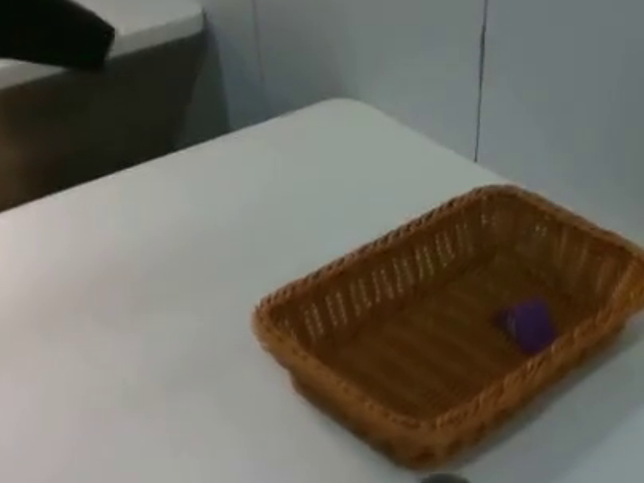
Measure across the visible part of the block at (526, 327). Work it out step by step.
Physical span ≈ 3.5 cm
Endpoints: (509, 334), (550, 320)
Span in pixels = √((550 − 509)² + (334 − 320)²) = 43 px
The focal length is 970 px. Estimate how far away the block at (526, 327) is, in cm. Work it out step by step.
Distance = focal length × physical span / span in pixels = 970 × 3.5 / 43 = 79.0 cm
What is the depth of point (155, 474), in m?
0.660
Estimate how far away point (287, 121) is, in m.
1.102
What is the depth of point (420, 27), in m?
1.026
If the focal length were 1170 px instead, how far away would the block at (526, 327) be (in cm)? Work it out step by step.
Distance = focal length × physical span / span in pixels = 1170 × 3.5 / 43 = 95.2 cm
